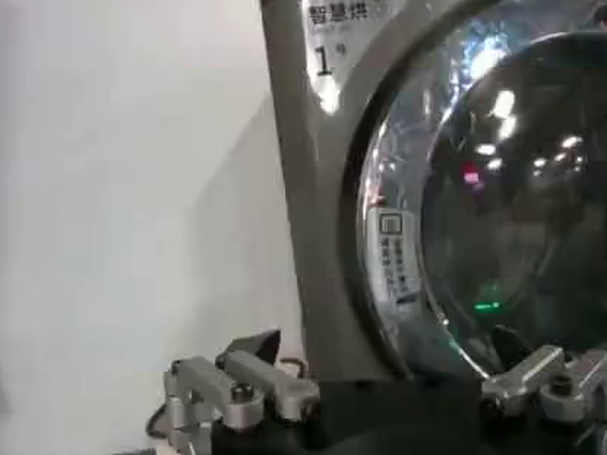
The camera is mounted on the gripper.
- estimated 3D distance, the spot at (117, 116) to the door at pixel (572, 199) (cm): 127
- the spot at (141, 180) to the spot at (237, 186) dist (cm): 27
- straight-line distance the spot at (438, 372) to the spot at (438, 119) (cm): 28
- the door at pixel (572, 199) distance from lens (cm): 58
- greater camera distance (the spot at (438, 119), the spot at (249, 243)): spot at (249, 243)
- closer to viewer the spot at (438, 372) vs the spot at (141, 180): spot at (438, 372)
